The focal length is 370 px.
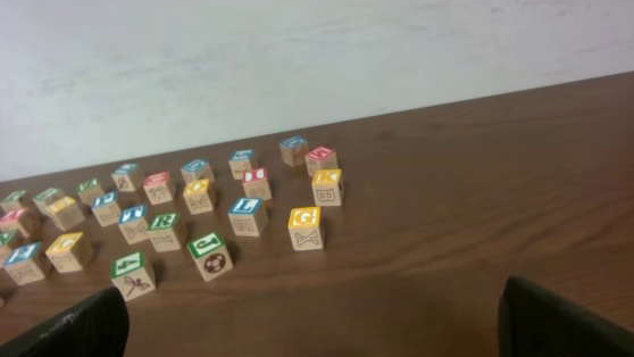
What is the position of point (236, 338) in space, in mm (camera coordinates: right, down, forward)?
(-63, 126, 286)

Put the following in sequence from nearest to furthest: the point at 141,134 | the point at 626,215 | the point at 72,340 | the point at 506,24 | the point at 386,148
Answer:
the point at 72,340
the point at 626,215
the point at 386,148
the point at 506,24
the point at 141,134

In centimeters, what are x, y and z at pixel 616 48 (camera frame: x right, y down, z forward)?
(46.0, -20.0, 57.8)

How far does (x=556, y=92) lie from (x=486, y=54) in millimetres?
118

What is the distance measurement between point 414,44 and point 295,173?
273 mm

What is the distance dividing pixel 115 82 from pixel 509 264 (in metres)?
0.59

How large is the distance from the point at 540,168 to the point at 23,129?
0.77m

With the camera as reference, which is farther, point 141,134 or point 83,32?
point 141,134

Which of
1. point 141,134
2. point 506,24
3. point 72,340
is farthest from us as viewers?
point 141,134

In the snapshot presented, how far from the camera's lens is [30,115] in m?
0.59

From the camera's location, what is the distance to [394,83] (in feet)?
1.94

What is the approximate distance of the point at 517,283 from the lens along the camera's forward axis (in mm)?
88

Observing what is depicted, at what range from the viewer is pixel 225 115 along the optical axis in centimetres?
60.8

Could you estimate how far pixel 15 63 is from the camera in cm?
55.0

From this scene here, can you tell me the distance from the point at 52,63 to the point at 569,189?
70.8cm

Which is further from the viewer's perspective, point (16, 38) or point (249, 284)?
point (16, 38)

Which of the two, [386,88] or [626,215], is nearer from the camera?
[626,215]

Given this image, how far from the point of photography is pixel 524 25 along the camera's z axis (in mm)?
555

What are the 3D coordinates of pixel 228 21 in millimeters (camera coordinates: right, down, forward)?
(-129, -230, 536)

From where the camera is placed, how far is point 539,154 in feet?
1.42

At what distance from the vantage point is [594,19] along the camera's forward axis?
55.6cm

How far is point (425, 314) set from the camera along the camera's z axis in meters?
0.28

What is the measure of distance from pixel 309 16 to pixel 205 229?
33.8 cm
